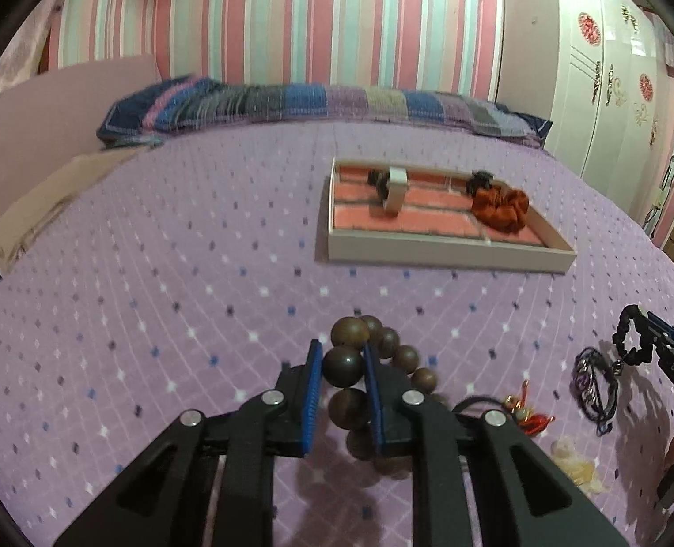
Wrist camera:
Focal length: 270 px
Tell me the distance between the watch seen at (x=391, y=189) and the white tray seen at (x=447, y=249).
Answer: 0.105 m
How far from the camera would you say the watch seen at (x=391, y=189) is?
Answer: 0.314 m
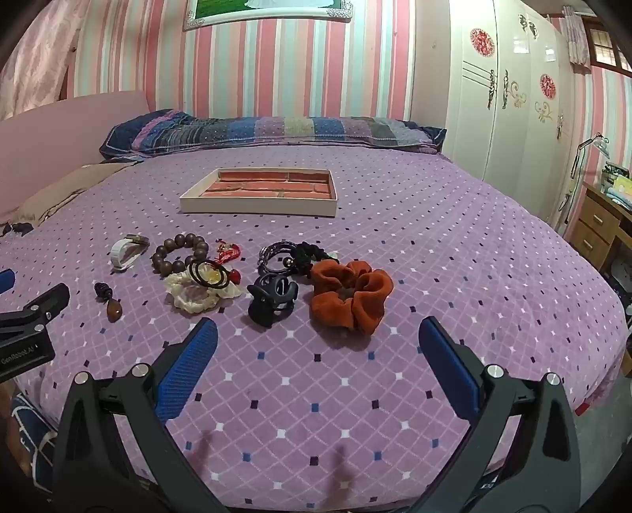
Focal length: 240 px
Tell me the distance between the surface at (x=235, y=375) and the surface at (x=334, y=108).
Answer: 1.952 m
How far from the camera would you say the surface at (x=283, y=360) is?
Answer: 0.213 m
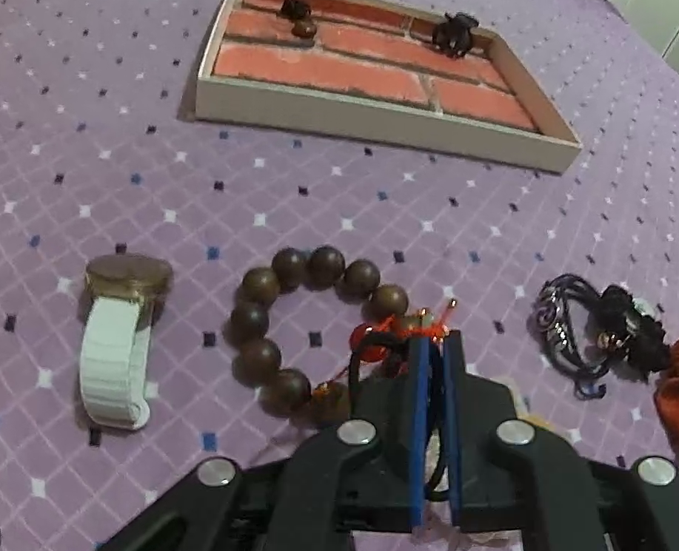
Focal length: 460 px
Tell me the distance between the surface at (x=572, y=174) and the surface at (x=532, y=287).
Answer: 0.180 m
How far from the camera would you say the surface at (x=492, y=23) is?
Answer: 0.594 m
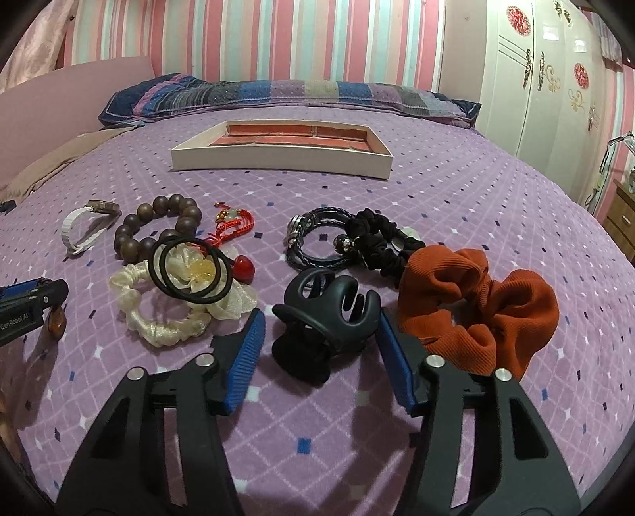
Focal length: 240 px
Tell me the distance between the tray seen at (x=281, y=160) and the surface at (x=327, y=328).
Answer: 0.276 m
How far from the camera would you say the tray seen at (x=281, y=160) is?
Answer: 0.316 m
